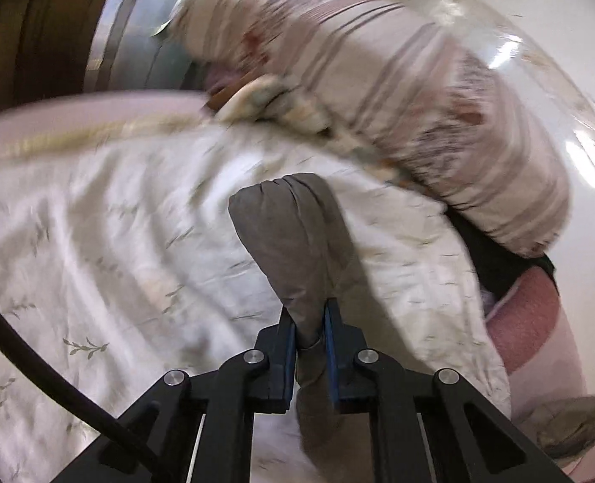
camera to the striped floral pillow located at x=398, y=95 distance pls
(Unit: cm)
It's roughly 27.2 cm from the lens.

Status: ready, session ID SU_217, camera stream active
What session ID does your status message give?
The session ID is SU_217.

Checking: how far is point x=134, y=269 from point x=392, y=127 (cm)?
Best guess: 32.3 cm.

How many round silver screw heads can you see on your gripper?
I can see four round silver screw heads.

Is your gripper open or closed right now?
Closed on some fabric.

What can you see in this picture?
I see a piece of grey-brown fabric at my gripper's fingers, above a rumpled white sheet with a leafy print, with a striped floral pillow behind it.

